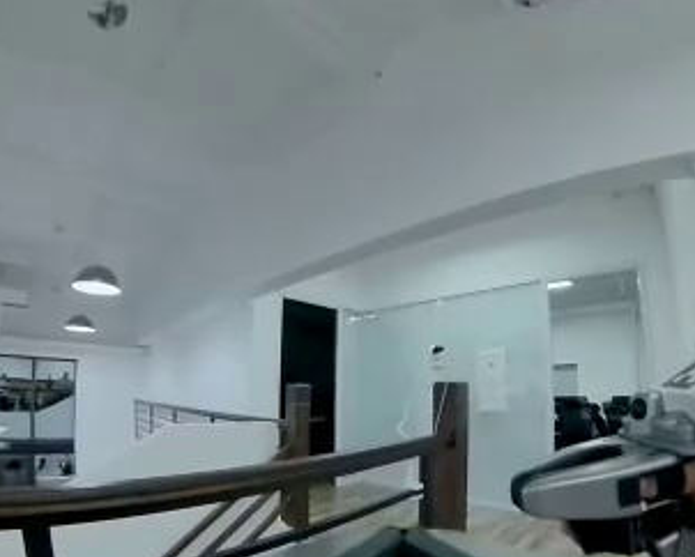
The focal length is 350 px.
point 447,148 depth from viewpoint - 76.4in
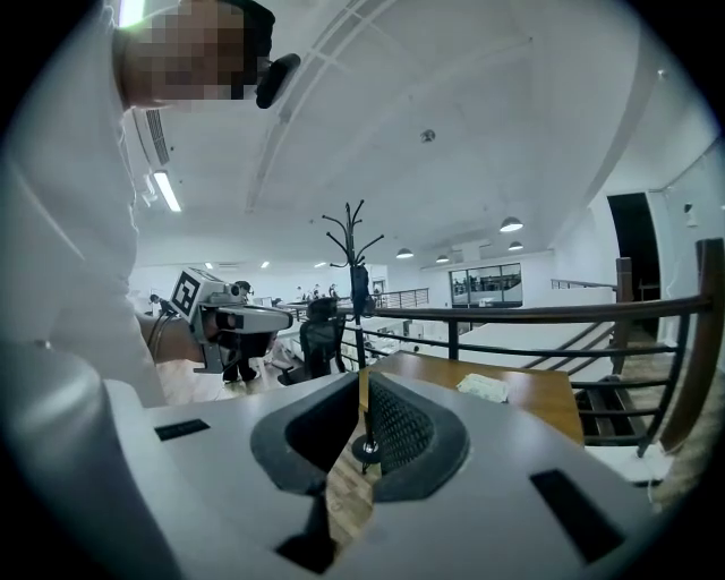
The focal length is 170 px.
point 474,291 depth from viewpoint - 267.6in
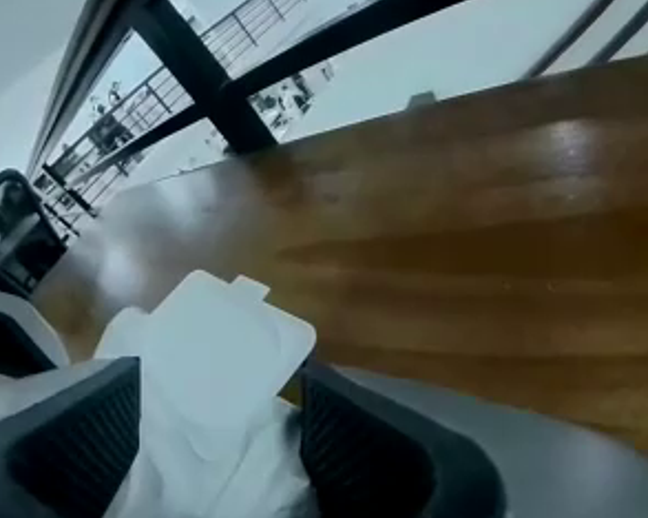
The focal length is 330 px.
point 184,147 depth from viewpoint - 168.1in
